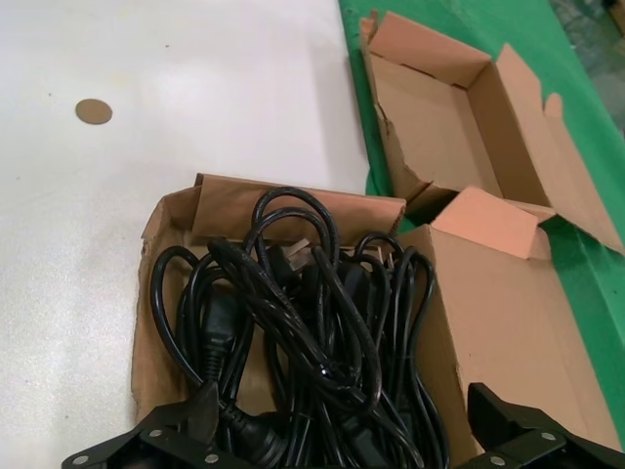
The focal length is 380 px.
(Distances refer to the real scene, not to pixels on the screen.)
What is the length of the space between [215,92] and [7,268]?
228mm

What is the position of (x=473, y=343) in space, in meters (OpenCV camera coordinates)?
(0.130, 0.088, 0.313)

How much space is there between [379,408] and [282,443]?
0.061 meters

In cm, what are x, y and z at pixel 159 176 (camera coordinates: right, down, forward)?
(-12.5, -4.9, 30.7)

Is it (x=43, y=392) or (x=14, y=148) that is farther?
(x=14, y=148)

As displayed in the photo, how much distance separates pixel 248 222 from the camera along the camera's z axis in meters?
0.289

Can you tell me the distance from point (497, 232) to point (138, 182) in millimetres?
341

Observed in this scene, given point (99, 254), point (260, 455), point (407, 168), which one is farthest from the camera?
point (407, 168)

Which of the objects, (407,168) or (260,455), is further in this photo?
(407,168)

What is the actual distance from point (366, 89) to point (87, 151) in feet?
0.963

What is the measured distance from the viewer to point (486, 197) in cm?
36.3

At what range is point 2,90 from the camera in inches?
11.24

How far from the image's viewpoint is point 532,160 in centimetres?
45.1

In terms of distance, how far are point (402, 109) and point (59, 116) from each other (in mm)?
356

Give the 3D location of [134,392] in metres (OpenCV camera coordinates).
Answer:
(-0.099, 0.085, 0.209)

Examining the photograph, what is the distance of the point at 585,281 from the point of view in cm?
44.4

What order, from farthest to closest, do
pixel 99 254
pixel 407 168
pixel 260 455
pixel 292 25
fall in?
pixel 292 25 > pixel 407 168 > pixel 99 254 > pixel 260 455

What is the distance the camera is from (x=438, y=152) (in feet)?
1.505

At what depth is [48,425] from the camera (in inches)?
8.35

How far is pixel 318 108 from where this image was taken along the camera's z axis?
1.361 ft

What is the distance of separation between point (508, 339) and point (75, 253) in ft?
1.192

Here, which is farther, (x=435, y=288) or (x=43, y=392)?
(x=435, y=288)

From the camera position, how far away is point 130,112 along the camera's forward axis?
0.322 metres
